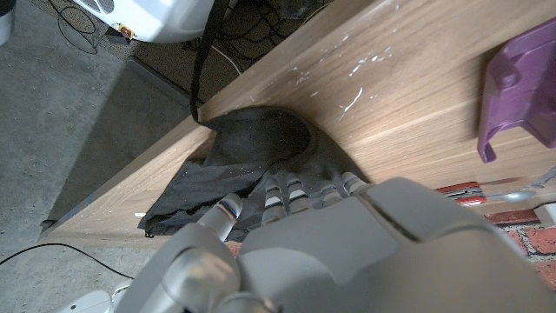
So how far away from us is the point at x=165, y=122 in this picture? Approx. 1.180 meters
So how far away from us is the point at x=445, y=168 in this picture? Approx. 0.255 meters
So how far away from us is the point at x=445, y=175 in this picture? Approx. 0.277 meters
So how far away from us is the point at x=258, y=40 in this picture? Approx. 1.005 meters
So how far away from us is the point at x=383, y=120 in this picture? Approx. 0.164 meters
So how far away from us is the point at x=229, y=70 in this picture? Approx. 1.103 meters
